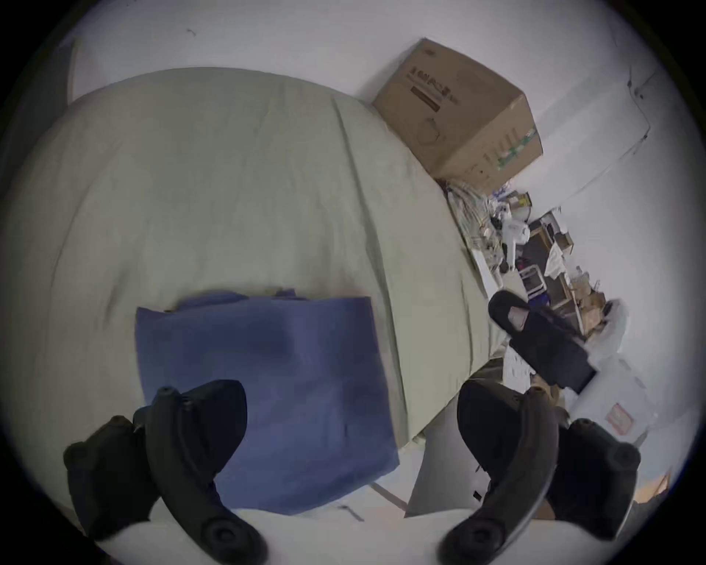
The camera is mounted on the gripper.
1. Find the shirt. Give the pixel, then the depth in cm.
(264, 390), 17.1 centimeters
